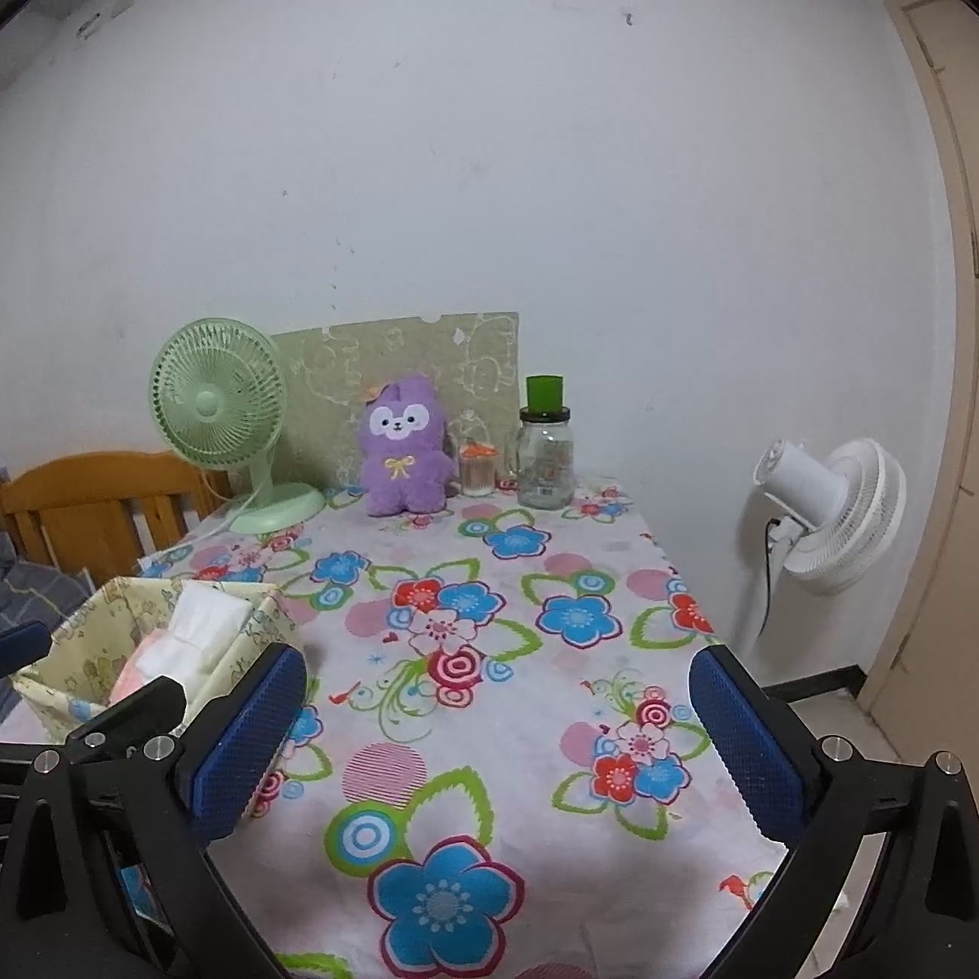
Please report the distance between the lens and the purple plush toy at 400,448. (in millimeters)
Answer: 674 millimeters
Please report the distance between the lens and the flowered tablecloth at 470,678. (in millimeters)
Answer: 371 millimeters
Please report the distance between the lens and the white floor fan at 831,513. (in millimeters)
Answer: 633 millimeters
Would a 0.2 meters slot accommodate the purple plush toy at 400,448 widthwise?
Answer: yes
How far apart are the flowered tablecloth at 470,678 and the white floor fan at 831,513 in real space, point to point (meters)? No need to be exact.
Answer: 0.66 meters
